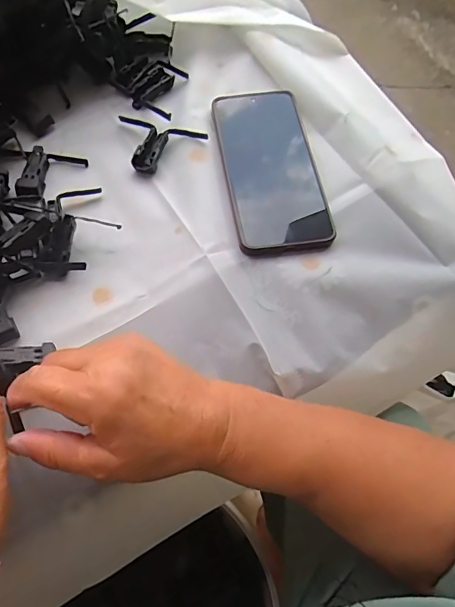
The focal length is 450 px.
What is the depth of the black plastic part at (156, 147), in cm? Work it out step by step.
Edge pixels: (117, 117), (208, 137)
Physical size parallel to the image plane ≈ 8.3 cm
Size in pixels = √((208 - 117)² + (137 - 117)²) = 93 px
Distance = focal length × physical size / size in pixels = 450 × 8.3 / 93 = 40.2 cm
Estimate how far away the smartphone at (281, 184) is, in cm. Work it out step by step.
Edge pixels: (256, 92), (291, 251)
Physical size parallel to the image plane ≈ 14.0 cm
Size in pixels = √((291 - 256)² + (251 - 92)²) = 163 px
Distance = focal length × physical size / size in pixels = 450 × 14.0 / 163 = 38.7 cm
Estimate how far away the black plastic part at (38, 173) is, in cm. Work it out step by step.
Edge pixels: (24, 167), (87, 167)
Physical size parallel to the image plane ≈ 5.5 cm
Size in pixels = 87 - 24 = 63 px
Distance = focal length × physical size / size in pixels = 450 × 5.5 / 63 = 39.3 cm
